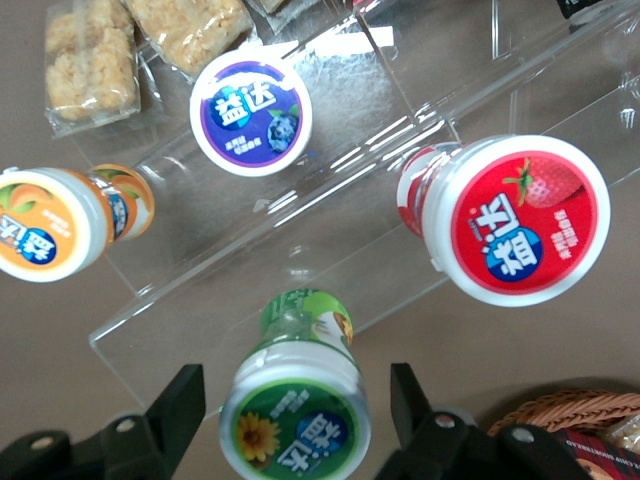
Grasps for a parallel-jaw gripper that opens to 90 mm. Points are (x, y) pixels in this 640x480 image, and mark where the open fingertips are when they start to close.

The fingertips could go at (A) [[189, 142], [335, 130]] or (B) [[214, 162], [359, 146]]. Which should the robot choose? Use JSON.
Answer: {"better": "A", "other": "blocked"}

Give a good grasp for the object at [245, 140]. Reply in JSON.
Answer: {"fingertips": [[231, 186], [291, 46]]}

